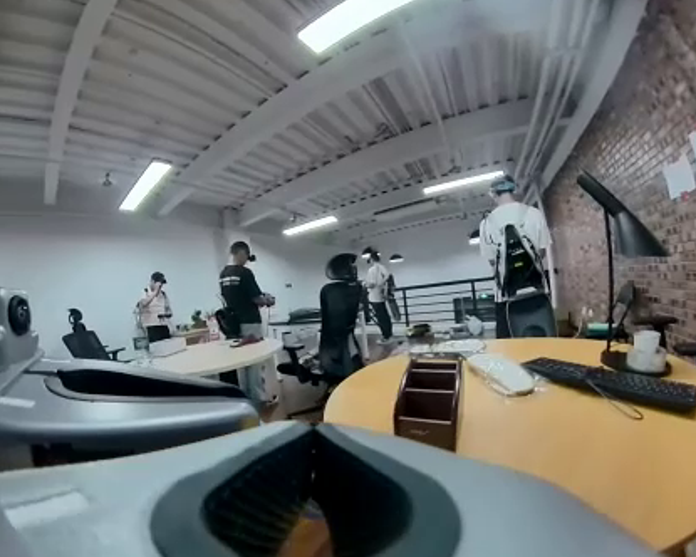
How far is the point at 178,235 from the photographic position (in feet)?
12.142

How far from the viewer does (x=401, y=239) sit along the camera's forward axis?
527.7cm

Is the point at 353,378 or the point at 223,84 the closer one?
the point at 353,378

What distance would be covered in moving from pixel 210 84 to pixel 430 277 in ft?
15.281

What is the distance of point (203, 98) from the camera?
1.977 metres

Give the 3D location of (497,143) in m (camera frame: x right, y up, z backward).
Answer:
(2.402, 2.152, -3.600)

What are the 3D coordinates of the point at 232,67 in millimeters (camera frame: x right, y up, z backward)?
(-946, 1880, -1746)

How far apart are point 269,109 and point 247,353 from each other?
2.282 meters

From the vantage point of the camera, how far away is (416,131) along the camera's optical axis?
10.428 ft

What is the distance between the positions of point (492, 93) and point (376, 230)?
3392mm

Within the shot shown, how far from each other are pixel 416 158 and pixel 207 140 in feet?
8.807

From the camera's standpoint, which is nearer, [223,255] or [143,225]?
[143,225]

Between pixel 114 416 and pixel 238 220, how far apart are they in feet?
16.909

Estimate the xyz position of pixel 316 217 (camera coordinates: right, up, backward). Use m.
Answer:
(-0.600, 1.188, -4.812)

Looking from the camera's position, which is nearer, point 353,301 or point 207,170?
point 353,301

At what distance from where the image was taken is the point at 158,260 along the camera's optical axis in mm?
3345

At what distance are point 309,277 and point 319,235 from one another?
105.8 centimetres

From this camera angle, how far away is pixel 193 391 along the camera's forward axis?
4.19 inches

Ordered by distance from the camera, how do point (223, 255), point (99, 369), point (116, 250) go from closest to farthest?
1. point (99, 369)
2. point (116, 250)
3. point (223, 255)

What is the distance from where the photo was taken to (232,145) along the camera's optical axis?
2461 millimetres

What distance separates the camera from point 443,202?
4902 millimetres

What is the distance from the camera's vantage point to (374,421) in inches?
19.23

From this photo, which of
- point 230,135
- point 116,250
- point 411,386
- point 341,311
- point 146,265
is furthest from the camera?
point 146,265
